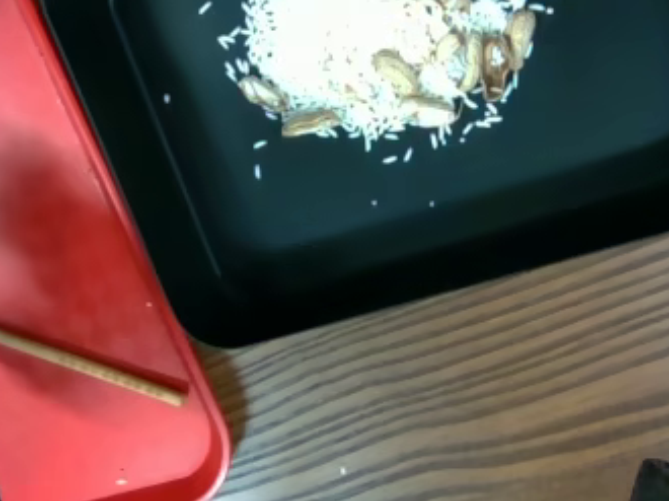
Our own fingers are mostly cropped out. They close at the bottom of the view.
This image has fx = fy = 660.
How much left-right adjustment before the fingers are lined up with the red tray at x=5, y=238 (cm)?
16.4 centimetres left
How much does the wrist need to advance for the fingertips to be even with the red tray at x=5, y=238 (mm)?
about 244 millimetres
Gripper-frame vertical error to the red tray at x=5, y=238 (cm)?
6.8 centimetres down
